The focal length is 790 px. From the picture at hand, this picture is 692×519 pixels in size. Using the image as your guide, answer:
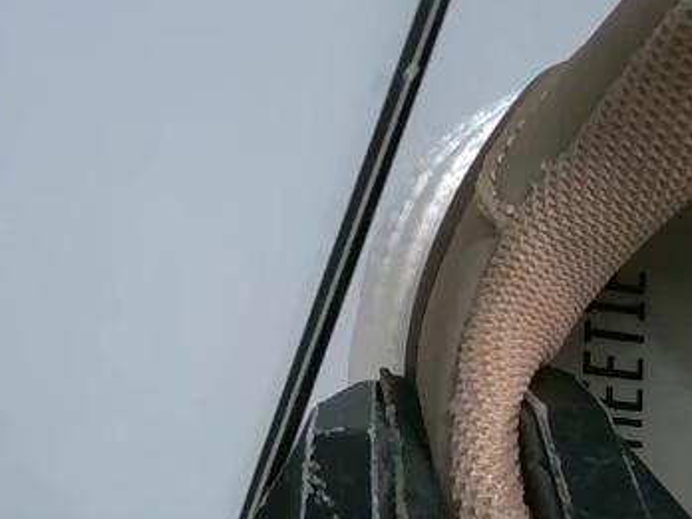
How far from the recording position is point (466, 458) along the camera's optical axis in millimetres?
67

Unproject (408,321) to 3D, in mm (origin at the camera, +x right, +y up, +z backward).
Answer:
(7, -7, -88)

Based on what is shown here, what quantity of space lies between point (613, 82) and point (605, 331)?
4.4 centimetres

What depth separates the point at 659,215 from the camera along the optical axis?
0.07 metres

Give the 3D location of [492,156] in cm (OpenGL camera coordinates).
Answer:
(1.4, 1.0, -7.8)

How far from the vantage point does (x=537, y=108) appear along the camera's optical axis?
0.250 feet

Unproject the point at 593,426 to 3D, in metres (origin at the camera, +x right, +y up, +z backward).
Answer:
(0.023, -0.016, -0.073)

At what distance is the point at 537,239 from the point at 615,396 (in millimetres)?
41

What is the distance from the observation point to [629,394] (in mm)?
103

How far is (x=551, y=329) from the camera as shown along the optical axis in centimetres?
7.5

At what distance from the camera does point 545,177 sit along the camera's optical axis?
0.07 metres

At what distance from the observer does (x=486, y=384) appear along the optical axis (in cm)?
7.0

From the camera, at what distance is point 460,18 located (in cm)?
70.2

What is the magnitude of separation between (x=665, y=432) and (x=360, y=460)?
55 millimetres

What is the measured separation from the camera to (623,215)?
0.239 ft
